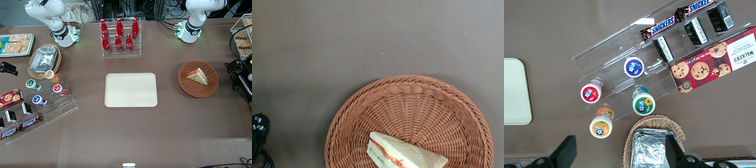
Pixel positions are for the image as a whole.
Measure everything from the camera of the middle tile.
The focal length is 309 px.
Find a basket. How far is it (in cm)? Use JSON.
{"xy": [463, 123], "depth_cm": 55.6}
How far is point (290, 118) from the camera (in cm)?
57.6
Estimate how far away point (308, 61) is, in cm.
55.1
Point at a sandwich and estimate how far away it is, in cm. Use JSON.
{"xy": [405, 164], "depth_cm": 49.3}
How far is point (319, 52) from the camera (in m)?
0.546
